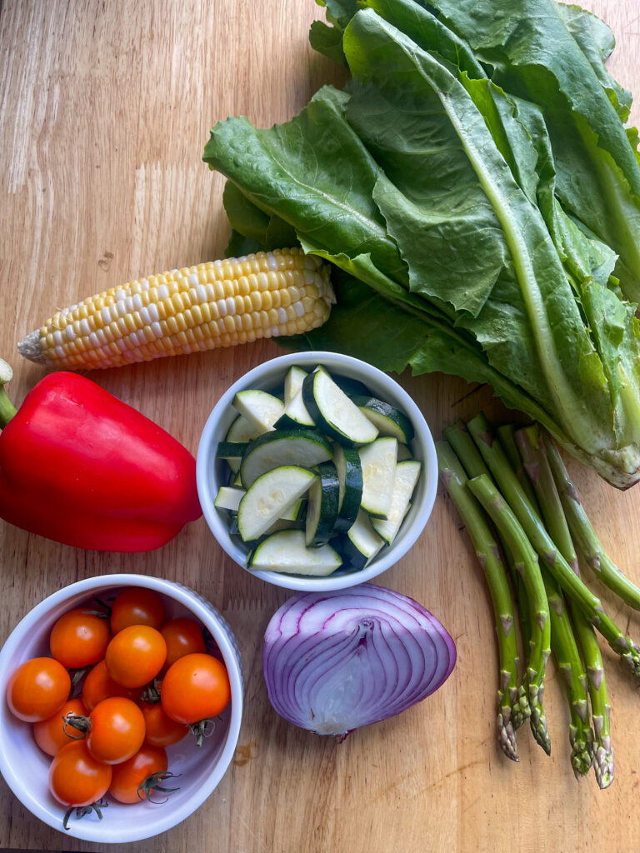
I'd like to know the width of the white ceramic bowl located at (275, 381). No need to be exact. 12 cm
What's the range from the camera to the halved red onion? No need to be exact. 46 cm
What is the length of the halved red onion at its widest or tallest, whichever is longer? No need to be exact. 10 cm
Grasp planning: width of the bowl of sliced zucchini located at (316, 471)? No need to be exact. 12 cm
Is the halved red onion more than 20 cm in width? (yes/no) no
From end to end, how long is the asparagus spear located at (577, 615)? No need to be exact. 19 cm
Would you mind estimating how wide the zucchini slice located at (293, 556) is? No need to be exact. 2 cm
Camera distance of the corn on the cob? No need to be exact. 46 cm
